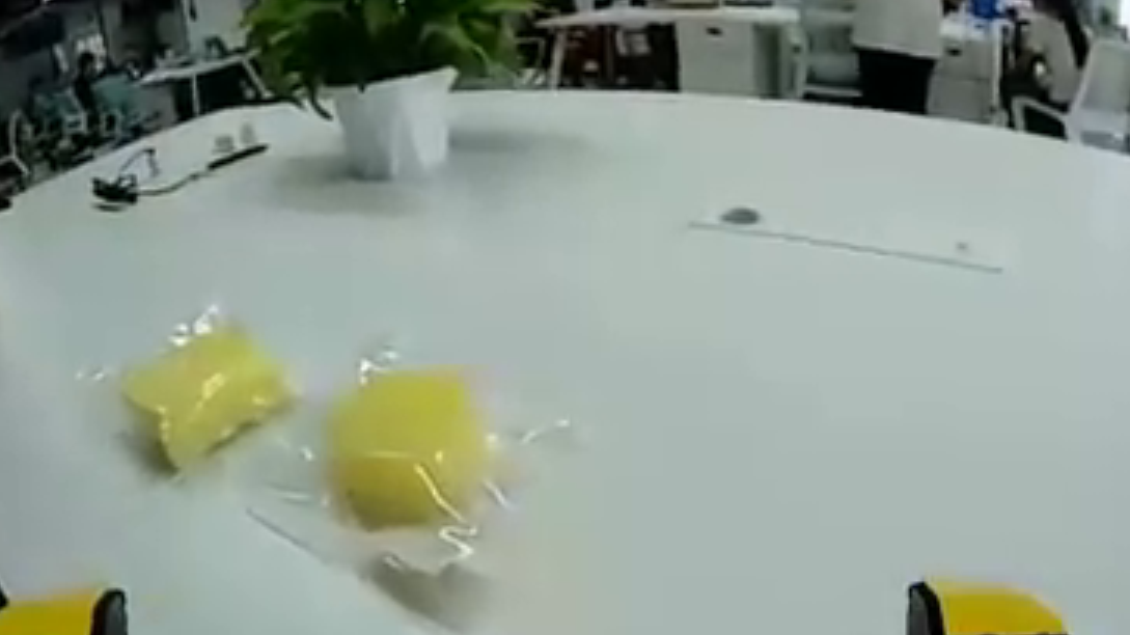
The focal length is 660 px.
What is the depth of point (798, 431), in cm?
32.4
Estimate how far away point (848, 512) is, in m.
0.27
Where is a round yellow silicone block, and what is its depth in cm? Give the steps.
Pixel: (406, 437)
Opposite edges: (331, 449), (487, 449)
Apparent size = 487 - 331 = 156 px
Real size ≈ 7.5 cm
Distance = focal length × real size / apparent size = 660 × 7.5 / 156 = 31.7 cm
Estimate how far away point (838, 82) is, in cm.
282.4
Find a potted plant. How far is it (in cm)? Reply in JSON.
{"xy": [350, 17], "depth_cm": 70.1}
